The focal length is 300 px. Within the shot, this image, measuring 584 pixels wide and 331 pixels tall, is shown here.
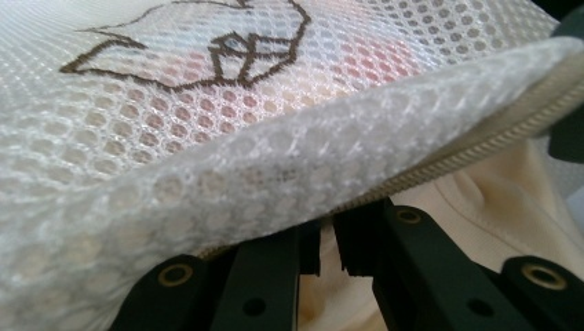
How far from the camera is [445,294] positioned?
0.05 meters

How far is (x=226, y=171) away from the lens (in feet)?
0.20

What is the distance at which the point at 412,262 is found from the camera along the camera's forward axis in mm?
56

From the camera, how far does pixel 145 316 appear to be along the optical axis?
0.05 m

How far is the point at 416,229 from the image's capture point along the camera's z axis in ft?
0.22

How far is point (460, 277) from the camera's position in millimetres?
51

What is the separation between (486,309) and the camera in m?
0.04
